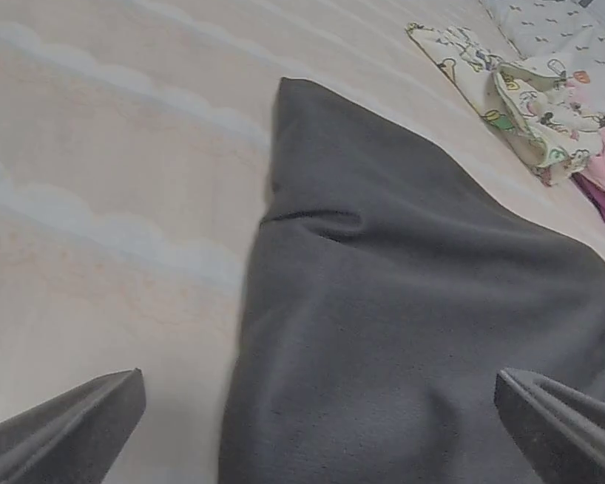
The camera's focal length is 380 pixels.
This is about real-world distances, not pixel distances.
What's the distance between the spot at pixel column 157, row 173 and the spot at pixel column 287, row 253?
2.4 inches
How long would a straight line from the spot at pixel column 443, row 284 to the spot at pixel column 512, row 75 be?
14.3 inches
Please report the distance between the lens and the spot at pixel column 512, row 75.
16.0 inches
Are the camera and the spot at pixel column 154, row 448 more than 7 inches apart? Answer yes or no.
no
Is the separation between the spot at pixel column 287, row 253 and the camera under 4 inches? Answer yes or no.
no
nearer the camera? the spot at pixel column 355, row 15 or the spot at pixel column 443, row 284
the spot at pixel column 443, row 284
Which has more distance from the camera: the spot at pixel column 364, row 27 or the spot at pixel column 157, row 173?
the spot at pixel column 364, row 27
